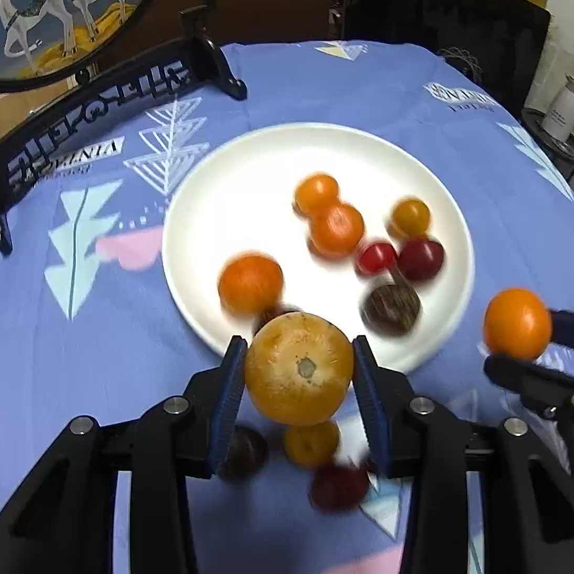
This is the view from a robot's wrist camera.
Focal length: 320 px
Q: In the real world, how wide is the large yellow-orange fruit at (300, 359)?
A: Around 0.04 m, I'd say.
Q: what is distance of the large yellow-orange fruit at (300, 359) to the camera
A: About 0.10 m from the camera.
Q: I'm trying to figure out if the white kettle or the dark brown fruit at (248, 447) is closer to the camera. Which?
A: The closer one is the dark brown fruit.
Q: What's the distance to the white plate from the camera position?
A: The depth is 0.28 m.
